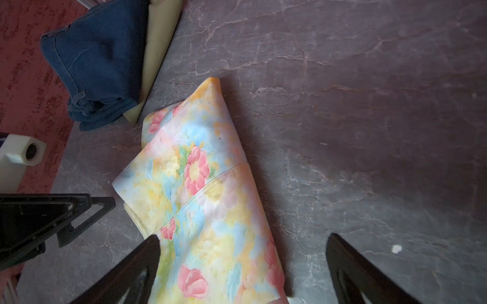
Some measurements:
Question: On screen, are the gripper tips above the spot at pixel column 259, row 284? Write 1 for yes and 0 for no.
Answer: 1

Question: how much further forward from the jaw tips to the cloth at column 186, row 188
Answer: 9.4 centimeters

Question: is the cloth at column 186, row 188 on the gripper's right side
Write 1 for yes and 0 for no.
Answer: 0

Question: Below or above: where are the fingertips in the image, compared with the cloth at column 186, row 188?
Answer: below

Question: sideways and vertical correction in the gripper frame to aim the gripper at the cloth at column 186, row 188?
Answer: left: 6.3 centimeters, then down: 3.8 centimeters

